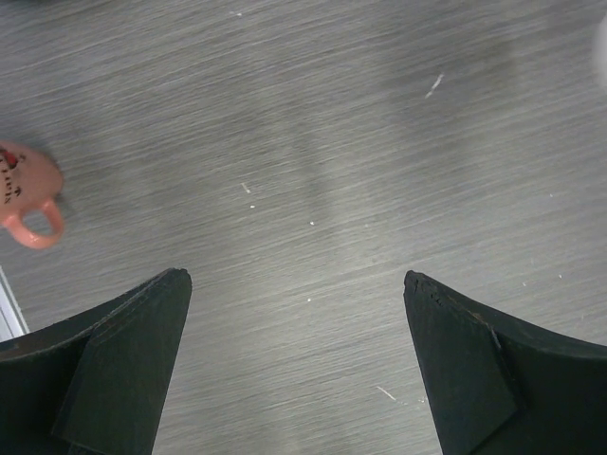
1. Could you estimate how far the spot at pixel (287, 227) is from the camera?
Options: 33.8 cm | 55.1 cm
33.8 cm
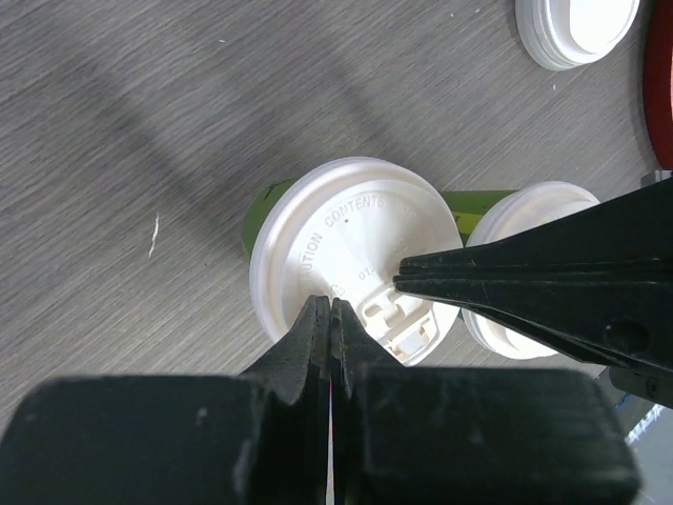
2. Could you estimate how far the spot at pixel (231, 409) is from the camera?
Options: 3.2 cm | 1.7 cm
3.2 cm
